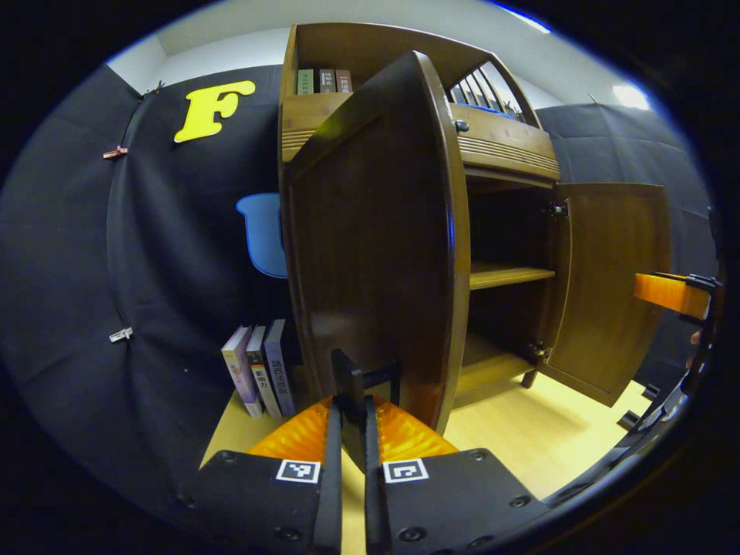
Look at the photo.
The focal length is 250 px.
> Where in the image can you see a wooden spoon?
not visible
> Is the spot at (465, 122) at a shallower depth than the spot at (534, 421)? (Y/N)
Y
> Estimate the camera's range to the shoe cabinet at (499, 146). Write numbers in words.
thirty-five centimetres
